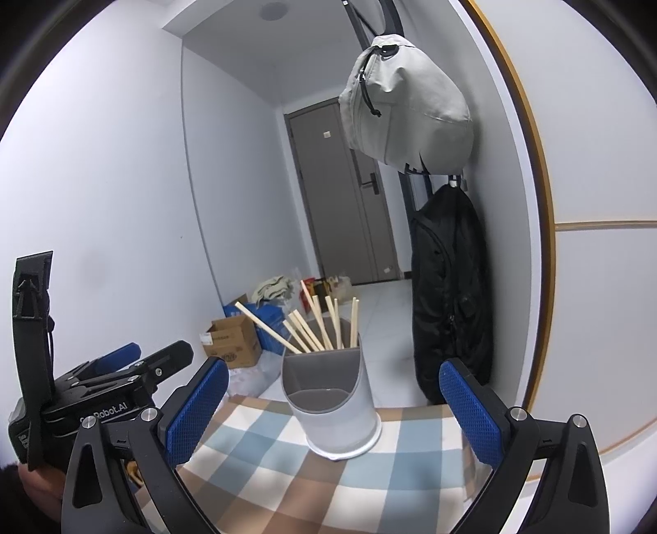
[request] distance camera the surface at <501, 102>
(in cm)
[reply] Somewhere near 17.8 cm.
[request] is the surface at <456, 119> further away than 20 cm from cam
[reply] yes
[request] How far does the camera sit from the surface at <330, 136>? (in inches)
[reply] Somewhere near 90.6 in.
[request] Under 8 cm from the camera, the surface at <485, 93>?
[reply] no
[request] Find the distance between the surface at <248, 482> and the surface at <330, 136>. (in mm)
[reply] About 2737 mm apart.
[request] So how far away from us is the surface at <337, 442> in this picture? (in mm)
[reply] Maybe 280 mm.
